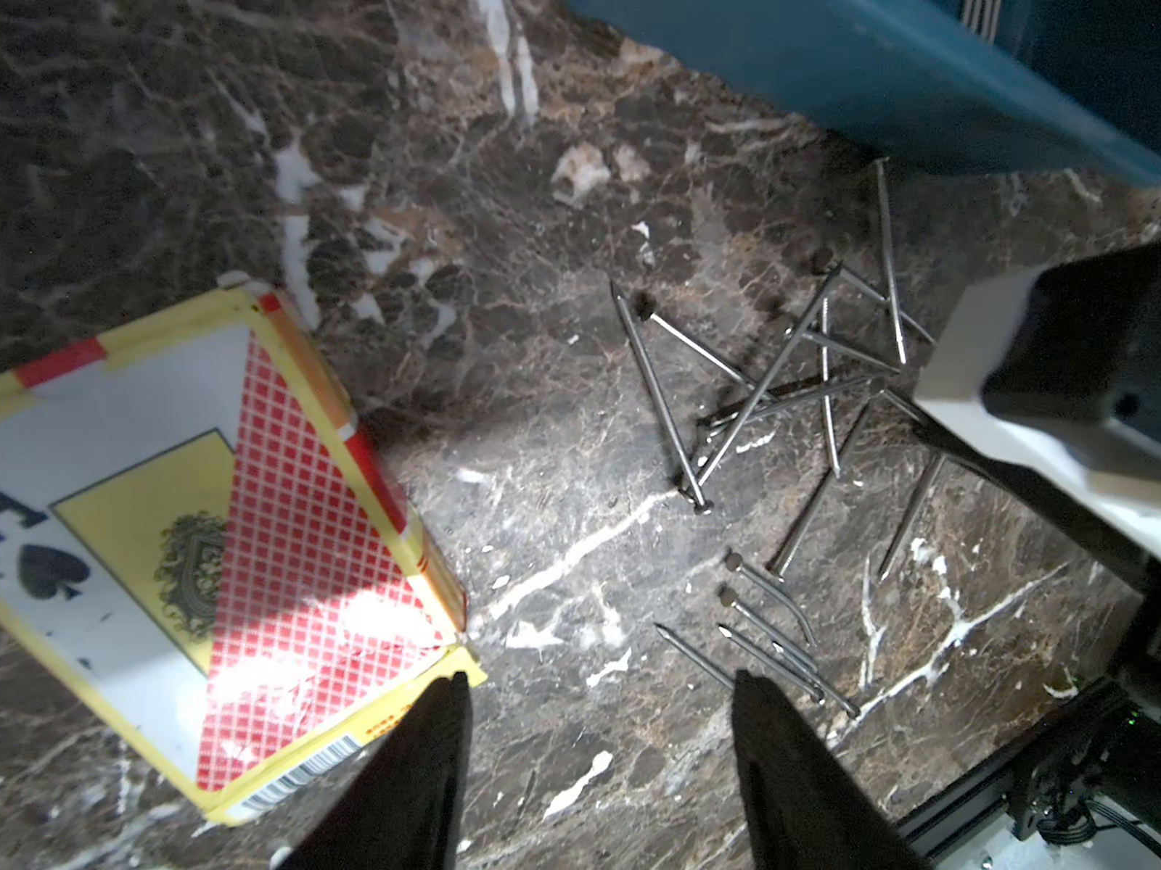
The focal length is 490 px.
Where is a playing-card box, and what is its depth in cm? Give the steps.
Location: (169, 515)
Edge pixels: (59, 351), (314, 774)
Apparent size = √((314 - 59)² + (774 - 351)²) = 494 px
True size ≈ 10.0 cm
Distance from the camera = focal length · true size / apparent size = 490 · 10.0 / 494 = 9.9 cm
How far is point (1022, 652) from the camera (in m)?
0.300
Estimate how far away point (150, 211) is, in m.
0.098
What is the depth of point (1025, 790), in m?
0.331
